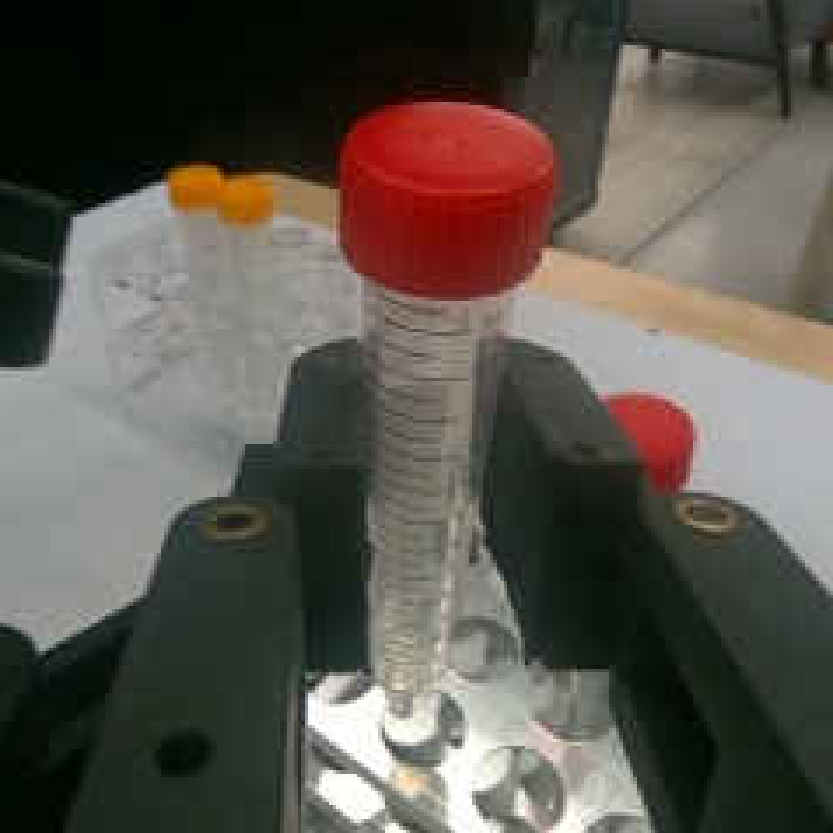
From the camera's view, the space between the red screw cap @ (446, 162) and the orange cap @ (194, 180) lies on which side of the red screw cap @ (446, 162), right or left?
left
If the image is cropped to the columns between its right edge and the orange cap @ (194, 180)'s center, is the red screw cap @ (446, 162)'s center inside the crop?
yes
